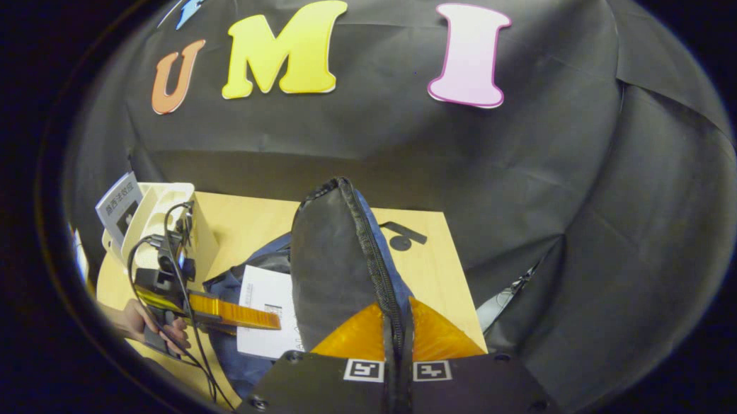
Q: Out of the surface at (x=270, y=95) and the surface at (x=267, y=201), which one is the farther away?
A: The surface at (x=267, y=201), I'd say.
Q: what is distance of the surface at (x=385, y=378) to the camera
I need it in centimetres.
A: The surface at (x=385, y=378) sits about 5.7 centimeters away.
Q: Depth to the wooden worktop at (x=436, y=260), please. I need it in centimetres.
A: 53.3 centimeters.
Q: More than 70 centimeters between the camera and the surface at (x=313, y=48)? Reply YES or NO.
A: NO
